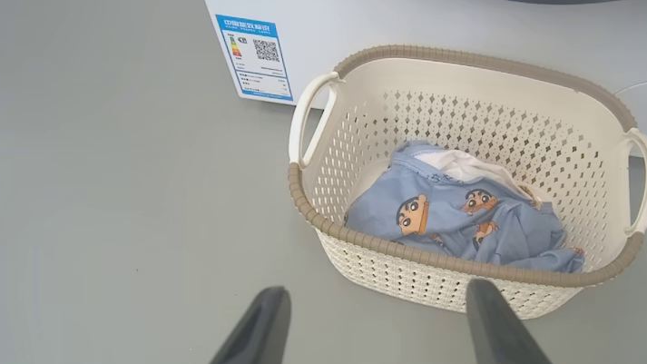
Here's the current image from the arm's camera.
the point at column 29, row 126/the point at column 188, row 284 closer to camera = point at column 188, row 284
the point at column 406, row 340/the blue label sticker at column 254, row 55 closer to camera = point at column 406, row 340
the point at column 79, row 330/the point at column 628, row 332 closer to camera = point at column 628, row 332
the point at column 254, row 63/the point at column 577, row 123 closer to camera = point at column 577, row 123
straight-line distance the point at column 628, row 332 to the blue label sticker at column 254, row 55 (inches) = 18.4
